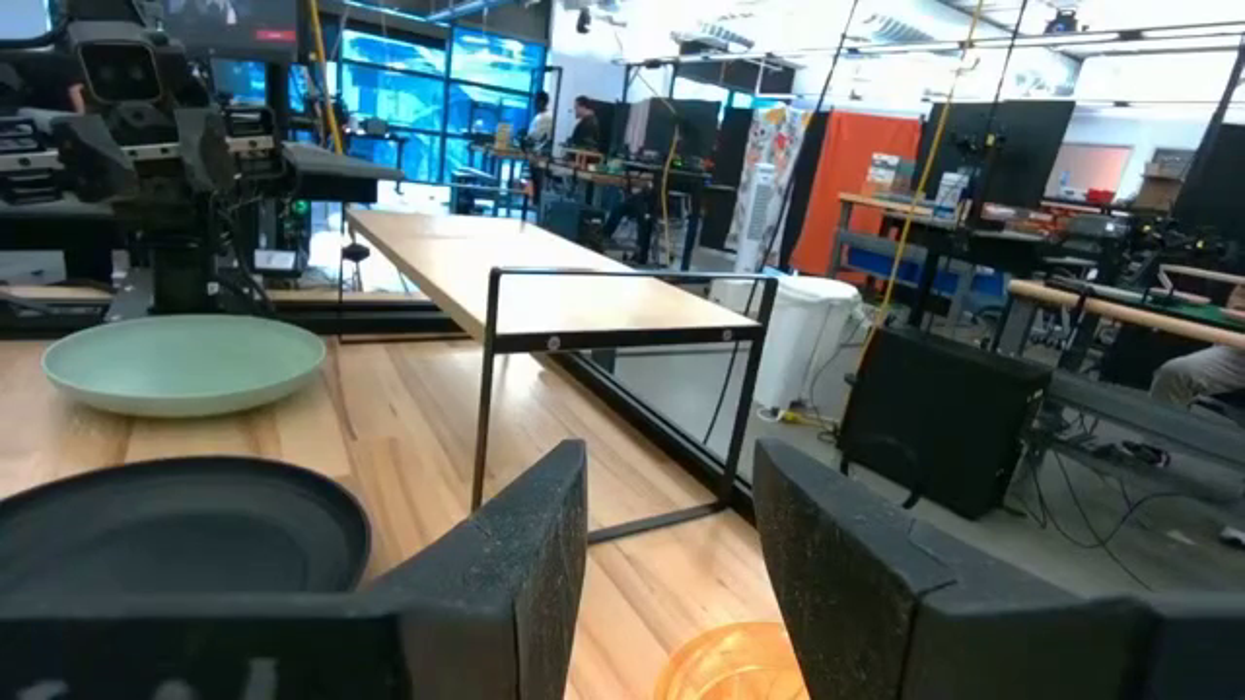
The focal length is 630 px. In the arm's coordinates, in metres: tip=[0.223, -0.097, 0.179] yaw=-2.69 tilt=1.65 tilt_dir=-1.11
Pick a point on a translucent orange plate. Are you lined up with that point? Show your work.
Translucent orange plate: at (736, 664)
Spot straight below the gripper: below the picture
Gap right in the picture: about 0.082 m
Gap up in the picture: about 0.174 m
Picture right, in the arm's axes = (cos(yaw), sin(yaw)) = (cos(-2.69), sin(-2.69)) = (-0.900, -0.436)
Picture up, in the arm's axes = (-sin(yaw), cos(yaw)) = (0.436, -0.900)
Move = gap right * picture right + gap up * picture up = 0.082 * (-0.900, -0.436) + 0.174 * (0.436, -0.900) = (0.002, -0.192) m
New position = tip + move = (0.223, -0.097) + (0.002, -0.192) = (0.225, -0.289) m
Distance to move = sqrt(0.002^2 + (-0.192)^2) = 0.192 m
Lined up (within 0.02 m)? 0.192 >= 0.02, so no
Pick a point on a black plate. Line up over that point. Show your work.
Black plate: at (197, 524)
Spot straight below the gripper: below the picture
Gap right in the picture: about -0.228 m
Gap up in the picture: about 0.220 m
Picture right, in the arm's axes = (cos(yaw), sin(yaw)) = (cos(-2.69), sin(-2.69)) = (-0.900, -0.436)
Picture up, in the arm's axes = (-sin(yaw), cos(yaw)) = (0.436, -0.900)
Move = gap right * picture right + gap up * picture up = -0.228 * (-0.900, -0.436) + 0.220 * (0.436, -0.900) = (0.301, -0.099) m
New position = tip + move = (0.223, -0.097) + (0.301, -0.099) = (0.524, -0.196) m
Distance to move = sqrt(0.301^2 + (-0.099)^2) = 0.317 m
Already lined up (within 0.02 m)? 0.317 >= 0.02, so no
